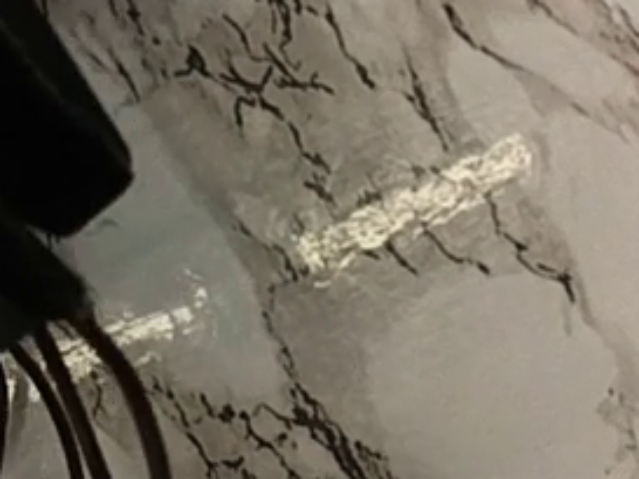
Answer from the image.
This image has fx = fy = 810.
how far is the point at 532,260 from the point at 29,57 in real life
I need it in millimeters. My estimate is 102 millimeters.
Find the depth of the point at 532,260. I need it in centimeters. Estimated at 14.1 centimeters.
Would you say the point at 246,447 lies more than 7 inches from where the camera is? no
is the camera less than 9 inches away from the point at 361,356 yes
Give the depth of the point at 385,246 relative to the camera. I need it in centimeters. I'd say 13.9 centimeters.
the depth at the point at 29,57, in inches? It's about 2.4 inches away.
